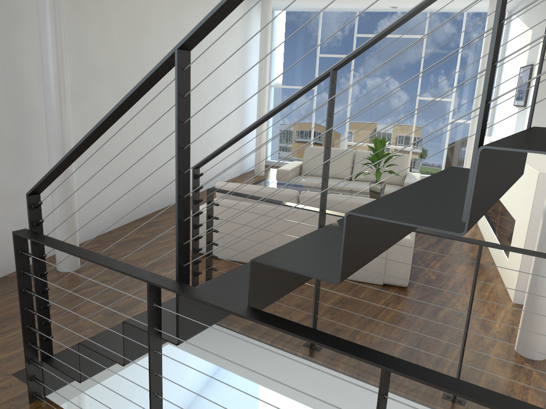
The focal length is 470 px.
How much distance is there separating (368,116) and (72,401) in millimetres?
5657

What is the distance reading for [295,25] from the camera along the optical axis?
287 inches

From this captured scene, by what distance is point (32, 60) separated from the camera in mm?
3024

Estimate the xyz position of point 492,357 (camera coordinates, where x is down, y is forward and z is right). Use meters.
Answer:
(0.70, 2.36, 1.10)

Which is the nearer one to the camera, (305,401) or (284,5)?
(305,401)

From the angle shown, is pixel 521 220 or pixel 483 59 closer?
pixel 521 220

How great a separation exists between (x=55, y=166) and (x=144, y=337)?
0.65 m

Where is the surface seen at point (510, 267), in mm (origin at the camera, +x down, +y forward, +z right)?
(341, 3204, 1610)

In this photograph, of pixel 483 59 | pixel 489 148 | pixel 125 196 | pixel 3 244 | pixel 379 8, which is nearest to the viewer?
pixel 489 148

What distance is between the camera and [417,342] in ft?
8.10

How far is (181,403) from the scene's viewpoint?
5.76 metres

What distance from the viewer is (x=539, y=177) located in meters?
2.80

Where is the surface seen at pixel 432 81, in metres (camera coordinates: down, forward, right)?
(-1.98, 6.92, 2.33)

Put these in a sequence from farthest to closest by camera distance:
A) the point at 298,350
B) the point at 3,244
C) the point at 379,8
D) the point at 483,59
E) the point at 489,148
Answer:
the point at 379,8
the point at 483,59
the point at 3,244
the point at 298,350
the point at 489,148

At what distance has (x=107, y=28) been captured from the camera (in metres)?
3.68

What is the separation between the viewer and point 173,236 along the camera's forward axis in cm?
399

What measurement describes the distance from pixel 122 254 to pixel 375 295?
185cm

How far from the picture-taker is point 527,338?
2362 millimetres

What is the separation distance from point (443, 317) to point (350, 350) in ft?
6.43

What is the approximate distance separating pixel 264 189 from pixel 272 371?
135 cm

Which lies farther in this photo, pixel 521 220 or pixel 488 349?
pixel 521 220

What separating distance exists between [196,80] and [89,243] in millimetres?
2364

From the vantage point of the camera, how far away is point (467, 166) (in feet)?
19.9
